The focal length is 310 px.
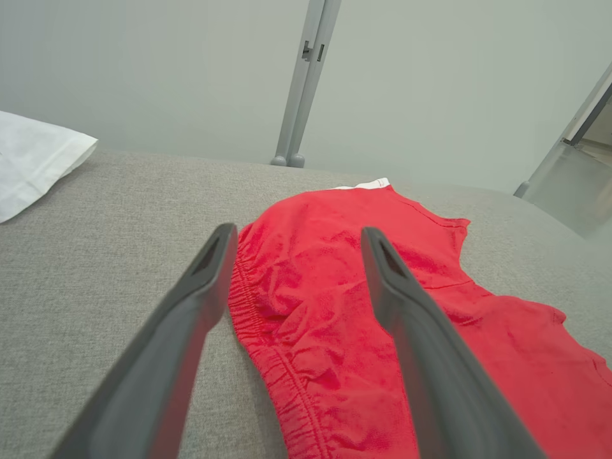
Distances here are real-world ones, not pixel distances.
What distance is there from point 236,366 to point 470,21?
867mm

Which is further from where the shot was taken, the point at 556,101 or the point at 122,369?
the point at 556,101

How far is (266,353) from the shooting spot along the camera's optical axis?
17.8 centimetres

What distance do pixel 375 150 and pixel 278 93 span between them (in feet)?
1.058

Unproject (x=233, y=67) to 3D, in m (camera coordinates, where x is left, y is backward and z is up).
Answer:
(0.141, -0.588, 0.317)

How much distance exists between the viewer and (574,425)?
0.224 m

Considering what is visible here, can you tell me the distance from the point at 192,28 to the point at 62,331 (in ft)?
1.809

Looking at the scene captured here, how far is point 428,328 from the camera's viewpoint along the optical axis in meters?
0.071

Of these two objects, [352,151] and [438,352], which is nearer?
[438,352]

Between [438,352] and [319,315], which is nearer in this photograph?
[438,352]

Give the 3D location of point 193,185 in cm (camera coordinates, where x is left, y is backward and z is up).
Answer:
(12.0, -32.4, 4.7)

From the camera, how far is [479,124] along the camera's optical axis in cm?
90.0

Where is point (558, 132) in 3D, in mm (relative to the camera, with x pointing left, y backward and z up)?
(-829, -1027, 318)

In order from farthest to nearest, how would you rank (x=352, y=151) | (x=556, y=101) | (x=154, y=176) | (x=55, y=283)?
(x=556, y=101), (x=352, y=151), (x=154, y=176), (x=55, y=283)

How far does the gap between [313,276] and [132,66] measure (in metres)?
0.547

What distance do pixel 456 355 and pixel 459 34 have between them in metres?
0.865

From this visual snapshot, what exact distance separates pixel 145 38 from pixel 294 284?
0.546 m

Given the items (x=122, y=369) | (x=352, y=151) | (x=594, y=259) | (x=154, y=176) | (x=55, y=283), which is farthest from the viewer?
(x=352, y=151)

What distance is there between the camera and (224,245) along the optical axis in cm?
8.7

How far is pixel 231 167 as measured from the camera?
396mm

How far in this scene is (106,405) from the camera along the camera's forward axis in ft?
0.167

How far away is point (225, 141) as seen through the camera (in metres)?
0.675

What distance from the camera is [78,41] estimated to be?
48.0 centimetres
